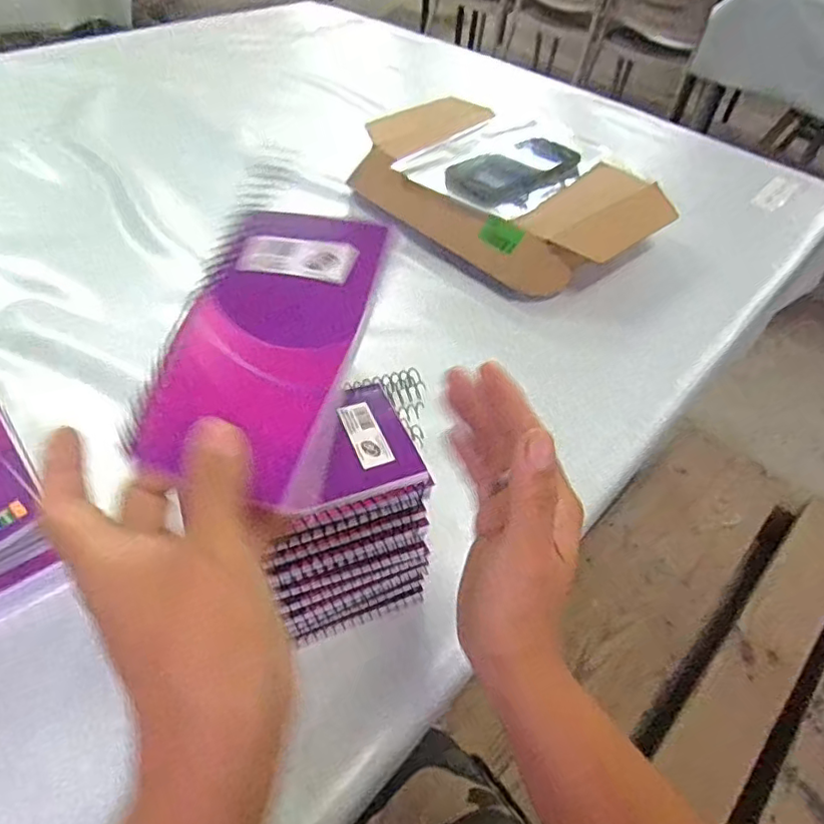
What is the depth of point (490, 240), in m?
0.719
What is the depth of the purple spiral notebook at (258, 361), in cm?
25.1
